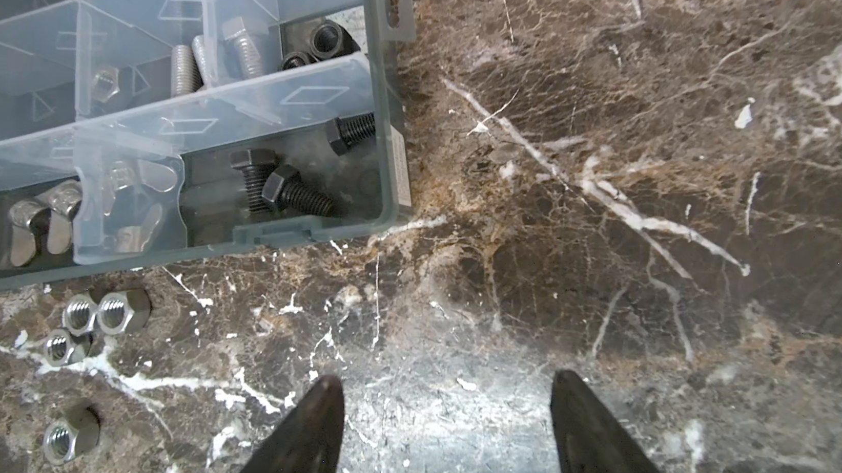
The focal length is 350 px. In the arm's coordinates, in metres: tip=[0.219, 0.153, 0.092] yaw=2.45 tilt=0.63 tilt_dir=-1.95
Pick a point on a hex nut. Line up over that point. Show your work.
Hex nut: pixel (82, 307)
Where the gripper would land: (482, 321)
Offset right in the image: about -0.249 m
Offset up in the image: about 0.001 m
Image right, in the arm's axes = (cos(yaw), sin(yaw)) = (cos(2.45), sin(2.45)) = (-0.770, 0.638)
Image up, in the arm's axes = (-sin(yaw), cos(yaw)) = (-0.638, -0.770)
Move = offset right * image right + offset up * image up = -0.249 * (-0.770, 0.638) + 0.001 * (-0.638, -0.770) = (0.191, -0.160) m
New position = tip + move = (0.219, 0.153) + (0.191, -0.160) = (0.410, -0.007) m
Length of the move = sqrt(0.191^2 + (-0.160)^2) = 0.249 m
Lined up before the move (within 0.02 m)? 0.249 >= 0.02, so no
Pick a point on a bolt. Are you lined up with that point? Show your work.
Bolt: pixel (256, 162)
Where the gripper would land: (482, 321)
Offset right in the image: about -0.117 m
Offset up in the image: about 0.077 m
Image right, in the arm's axes = (cos(yaw), sin(yaw)) = (cos(2.45), sin(2.45)) = (-0.770, 0.638)
Image up, in the arm's axes = (-sin(yaw), cos(yaw)) = (-0.638, -0.770)
Move = offset right * image right + offset up * image up = -0.117 * (-0.770, 0.638) + 0.077 * (-0.638, -0.770) = (0.041, -0.134) m
New position = tip + move = (0.219, 0.153) + (0.041, -0.134) = (0.260, 0.019) m
Length of the move = sqrt(0.041^2 + (-0.134)^2) = 0.140 m
Lined up (within 0.02 m)? 0.140 >= 0.02, so no
